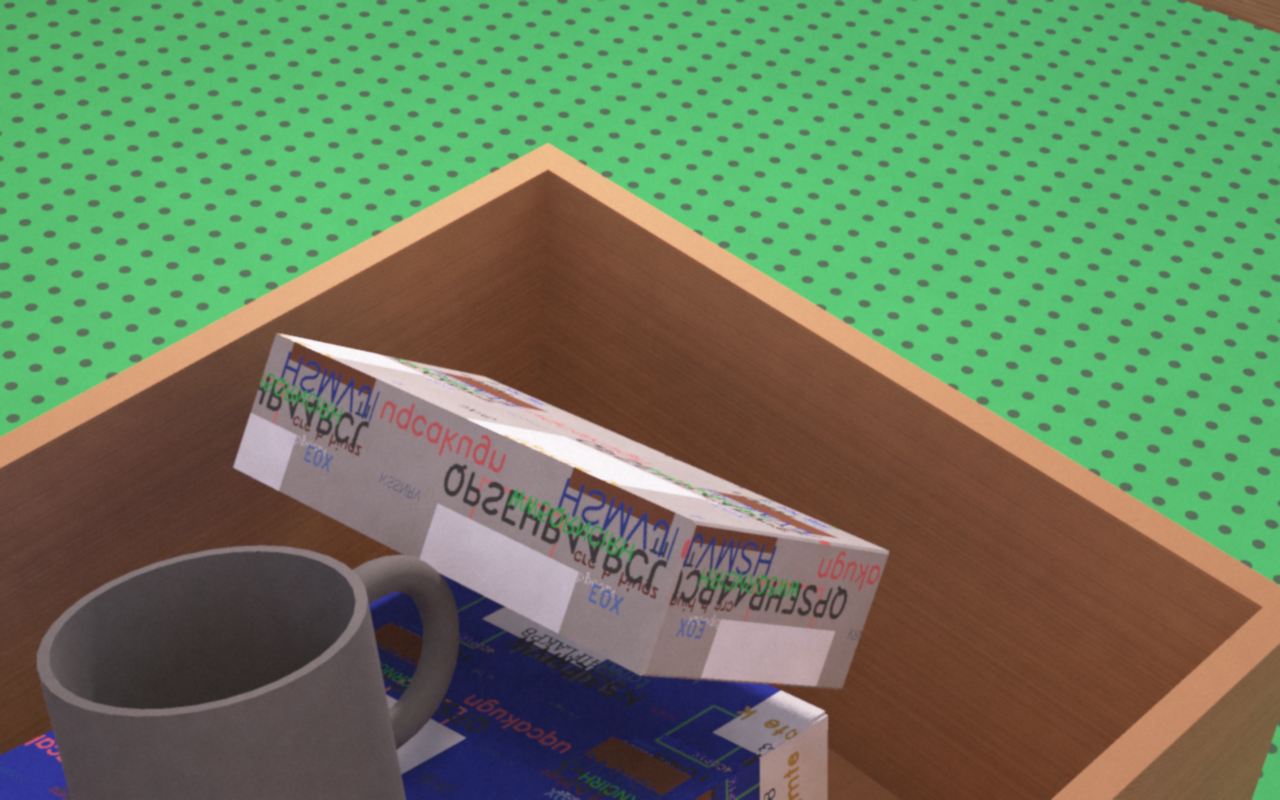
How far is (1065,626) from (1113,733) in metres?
0.037

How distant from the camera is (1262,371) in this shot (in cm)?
103.2

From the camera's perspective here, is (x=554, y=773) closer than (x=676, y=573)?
No

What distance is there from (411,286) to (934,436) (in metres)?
0.176

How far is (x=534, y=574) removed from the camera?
2.085ft

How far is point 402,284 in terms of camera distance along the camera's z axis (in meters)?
0.788

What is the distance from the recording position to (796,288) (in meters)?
1.056

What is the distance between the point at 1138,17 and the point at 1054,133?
0.401 ft

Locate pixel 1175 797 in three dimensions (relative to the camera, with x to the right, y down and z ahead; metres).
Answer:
(0.145, 0.108, 0.668)

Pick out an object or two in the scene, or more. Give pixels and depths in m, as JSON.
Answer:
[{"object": "mug", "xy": [232, 650], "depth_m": 0.650}]

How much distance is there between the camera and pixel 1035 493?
0.723 metres

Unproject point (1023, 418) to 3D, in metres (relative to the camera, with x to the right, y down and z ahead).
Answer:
(0.155, 0.007, 0.999)

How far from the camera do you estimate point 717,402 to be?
0.810 m

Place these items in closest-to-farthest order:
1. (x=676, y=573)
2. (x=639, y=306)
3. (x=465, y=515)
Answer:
(x=676, y=573) < (x=465, y=515) < (x=639, y=306)

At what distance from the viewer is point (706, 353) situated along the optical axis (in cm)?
80.2

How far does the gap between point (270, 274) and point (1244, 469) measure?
0.409 metres

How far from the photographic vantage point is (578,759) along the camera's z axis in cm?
68.9

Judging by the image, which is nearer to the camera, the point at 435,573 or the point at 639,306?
the point at 435,573
